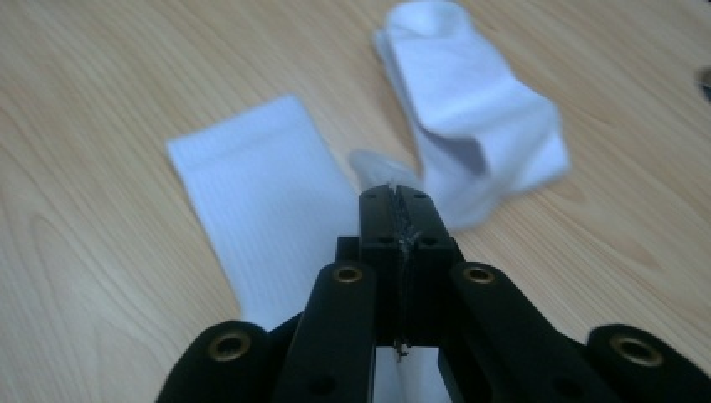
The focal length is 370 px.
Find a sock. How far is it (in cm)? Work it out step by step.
Location: (269, 202)
Edges: (210, 240), (345, 180)
Apparent span = sqrt((345 - 210)^2 + (240 - 180)^2) = 148 px
True span ≈ 7.0 cm
Distance = focal length * true span / apparent span = 370 * 7.0 / 148 = 17.5 cm
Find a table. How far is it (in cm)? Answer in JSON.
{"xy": [99, 101], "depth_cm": 18.8}
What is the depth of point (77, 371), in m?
0.140
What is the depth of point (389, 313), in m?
0.080
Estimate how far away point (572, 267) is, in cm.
18.6
